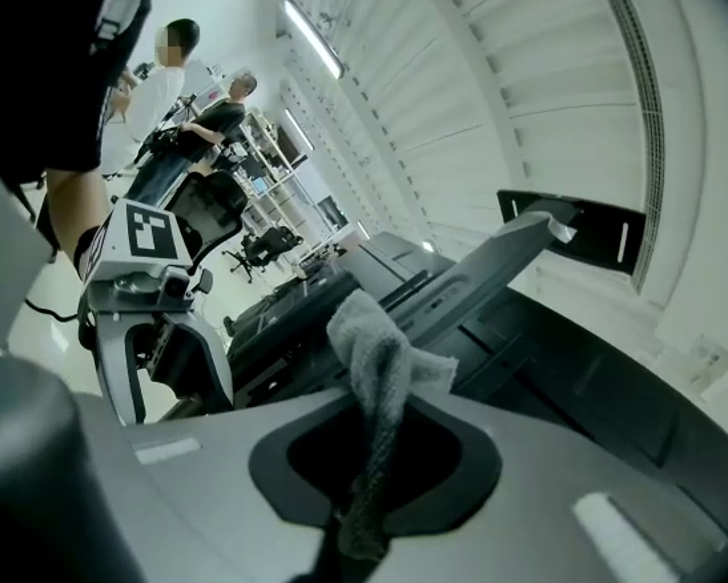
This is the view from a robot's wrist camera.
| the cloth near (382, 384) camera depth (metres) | 0.09 |
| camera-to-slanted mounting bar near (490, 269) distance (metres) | 0.19 |
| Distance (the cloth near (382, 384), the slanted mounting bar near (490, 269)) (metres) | 0.18 |
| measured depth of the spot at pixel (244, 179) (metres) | 3.85 |
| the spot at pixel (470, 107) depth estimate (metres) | 1.05 |
